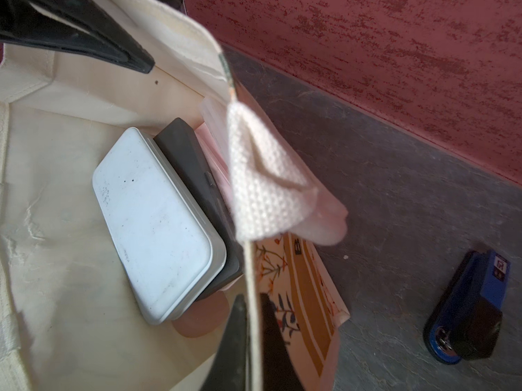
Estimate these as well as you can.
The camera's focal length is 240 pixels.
How long is the pencil case @ (150, 219), measured along its longest visible side?
Answer: about 195 millimeters
Distance from the blue stapler @ (469, 309) to the dark grey case @ (191, 160)?
Answer: about 360 millimeters
Range to the pencil case @ (150, 219)?
Answer: about 233 millimeters
